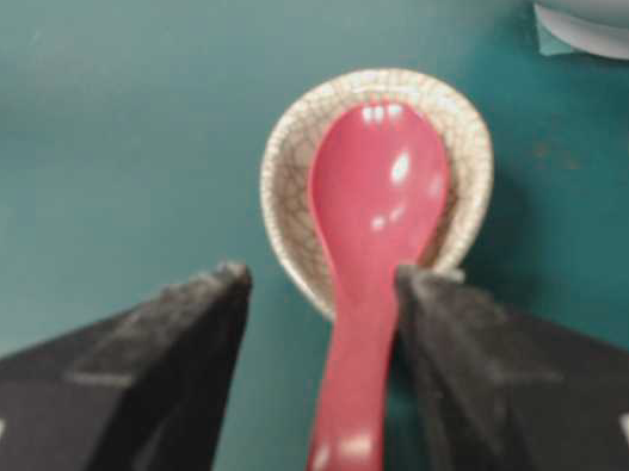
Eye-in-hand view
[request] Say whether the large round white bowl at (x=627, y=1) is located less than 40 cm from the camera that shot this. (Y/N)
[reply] Y
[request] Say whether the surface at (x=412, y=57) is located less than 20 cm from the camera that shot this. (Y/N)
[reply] N
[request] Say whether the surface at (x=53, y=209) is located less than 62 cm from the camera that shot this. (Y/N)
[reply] Y
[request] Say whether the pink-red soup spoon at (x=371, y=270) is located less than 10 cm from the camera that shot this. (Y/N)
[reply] N
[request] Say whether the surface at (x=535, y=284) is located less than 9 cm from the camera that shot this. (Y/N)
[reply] N
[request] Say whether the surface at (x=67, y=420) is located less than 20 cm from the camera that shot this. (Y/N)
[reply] Y
